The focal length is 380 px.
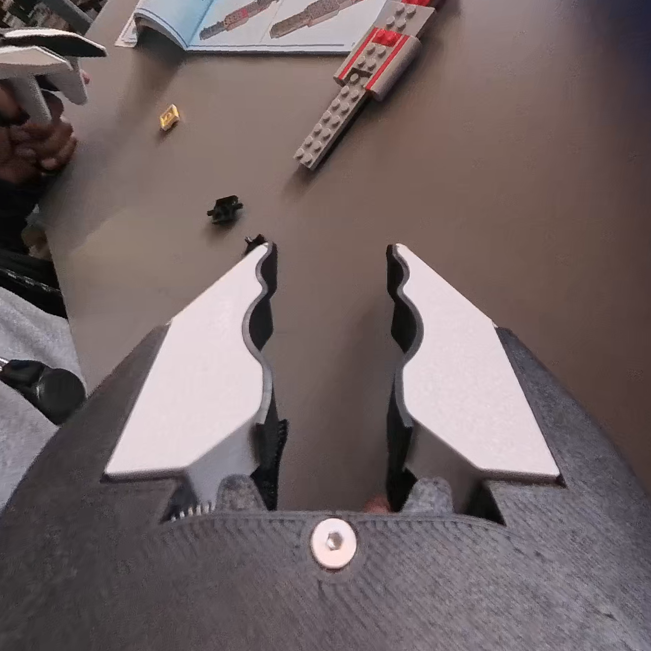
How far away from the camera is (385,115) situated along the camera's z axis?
180 millimetres

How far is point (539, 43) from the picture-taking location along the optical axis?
0.145 metres

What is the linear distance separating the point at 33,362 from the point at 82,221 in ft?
0.492

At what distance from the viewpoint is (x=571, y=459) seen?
0.068 meters

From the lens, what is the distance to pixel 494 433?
7.1 centimetres

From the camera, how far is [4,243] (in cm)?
39.0

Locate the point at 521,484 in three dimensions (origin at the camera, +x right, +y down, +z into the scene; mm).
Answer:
(33, 25, 65)

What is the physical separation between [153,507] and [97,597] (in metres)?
0.013

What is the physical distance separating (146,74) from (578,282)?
1.327ft

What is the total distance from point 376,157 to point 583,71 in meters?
0.089

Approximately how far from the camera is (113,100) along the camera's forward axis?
36.5cm

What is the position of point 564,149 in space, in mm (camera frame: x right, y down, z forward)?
(90, -67, 133)

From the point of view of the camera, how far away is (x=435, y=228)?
15.5 centimetres

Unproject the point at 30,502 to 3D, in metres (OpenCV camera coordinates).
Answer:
(-0.044, 0.026, 0.062)

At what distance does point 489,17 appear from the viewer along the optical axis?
0.159 m

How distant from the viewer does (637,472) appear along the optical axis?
0.359 ft

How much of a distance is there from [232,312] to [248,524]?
0.178ft

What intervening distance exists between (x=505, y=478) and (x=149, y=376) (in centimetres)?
7.0
